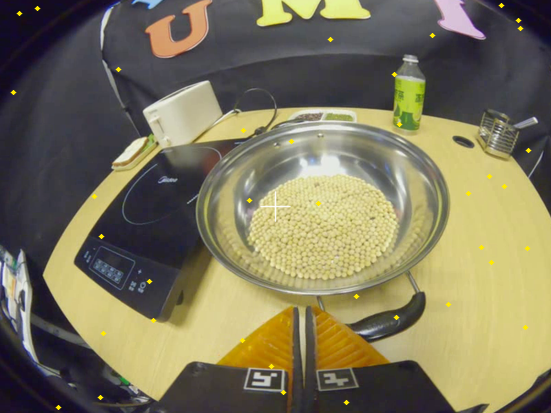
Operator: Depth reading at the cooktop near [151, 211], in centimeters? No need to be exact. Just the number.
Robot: 30
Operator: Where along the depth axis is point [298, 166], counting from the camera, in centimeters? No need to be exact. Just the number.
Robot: 32
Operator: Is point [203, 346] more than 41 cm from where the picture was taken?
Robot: No.
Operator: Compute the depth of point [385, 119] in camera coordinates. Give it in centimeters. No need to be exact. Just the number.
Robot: 46
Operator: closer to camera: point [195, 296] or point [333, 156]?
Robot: point [195, 296]
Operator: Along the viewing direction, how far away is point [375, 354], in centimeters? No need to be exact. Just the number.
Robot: 7
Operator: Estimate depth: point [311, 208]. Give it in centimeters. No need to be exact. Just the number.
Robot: 27
